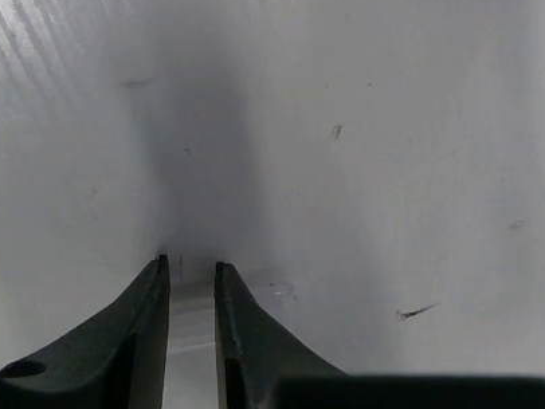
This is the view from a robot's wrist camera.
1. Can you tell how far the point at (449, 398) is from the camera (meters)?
0.035 m
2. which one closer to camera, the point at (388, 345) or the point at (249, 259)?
the point at (249, 259)
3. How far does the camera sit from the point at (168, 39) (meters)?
0.121 m
